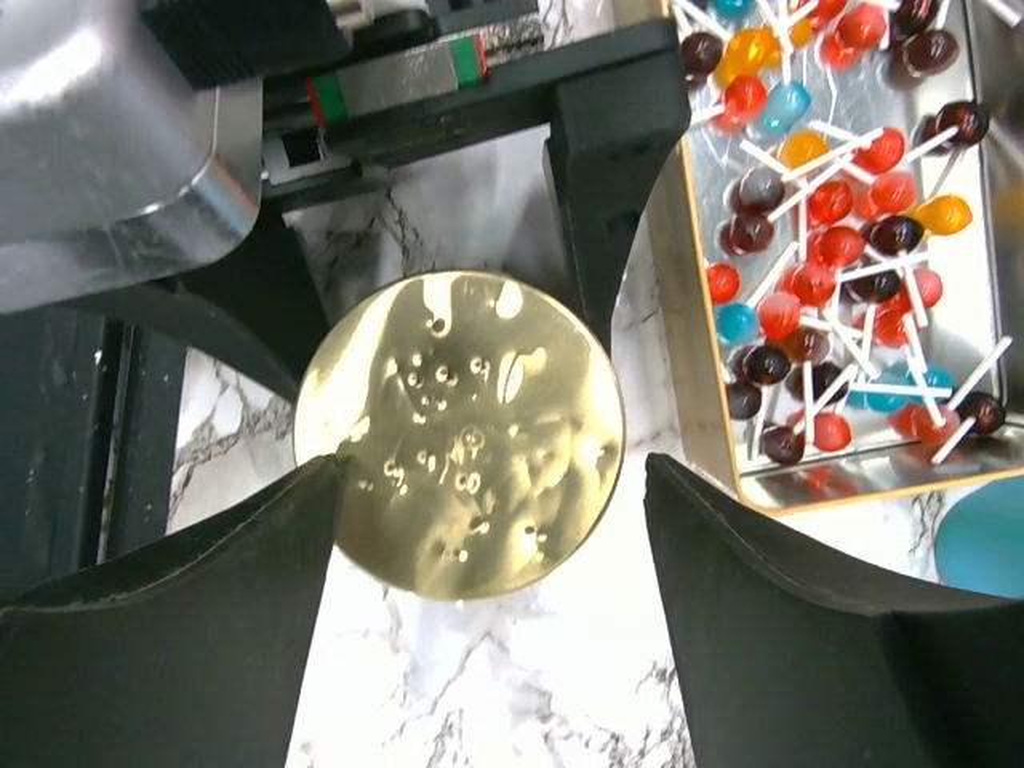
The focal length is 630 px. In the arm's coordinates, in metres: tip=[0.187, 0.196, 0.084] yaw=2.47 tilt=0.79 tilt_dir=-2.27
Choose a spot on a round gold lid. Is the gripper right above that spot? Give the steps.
Round gold lid: pixel (468, 399)
Where the gripper would land: (491, 467)
Offset right in the picture ≈ -0.005 m
Offset up in the picture ≈ 0.016 m
Picture right, in the arm's axes = (cos(yaw), sin(yaw)) = (cos(2.47), sin(2.47)) = (-0.783, 0.622)
Picture up, in the arm's axes = (-sin(yaw), cos(yaw)) = (-0.622, -0.783)
Move = offset right * picture right + offset up * picture up = -0.005 * (-0.783, 0.622) + 0.016 * (-0.622, -0.783) = (-0.006, -0.016) m
Target = tip + move = (0.187, 0.196) + (-0.006, -0.016) = (0.181, 0.180) m
Distance to move = sqrt((-0.006)^2 + (-0.016)^2) = 0.017 m
Lined up (within 0.02 m)? 0.017 < 0.02, so yes
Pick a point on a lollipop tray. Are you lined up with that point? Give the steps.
Lollipop tray: pixel (861, 96)
Where the gripper would land: (491, 467)
Offset right in the picture ≈ 0.127 m
Offset up in the picture ≈ 0.111 m
Picture right, in the arm's axes = (cos(yaw), sin(yaw)) = (cos(2.47), sin(2.47)) = (-0.783, 0.622)
Picture up, in the arm's axes = (-sin(yaw), cos(yaw)) = (-0.622, -0.783)
Move = offset right * picture right + offset up * picture up = 0.127 * (-0.783, 0.622) + 0.111 * (-0.622, -0.783) = (-0.168, -0.008) m
Target = tip + move = (0.187, 0.196) + (-0.168, -0.008) = (0.019, 0.188) m
Distance to move = sqrt((-0.168)^2 + (-0.008)^2) = 0.168 m
Lined up (within 0.02 m)? 0.168 >= 0.02, so no
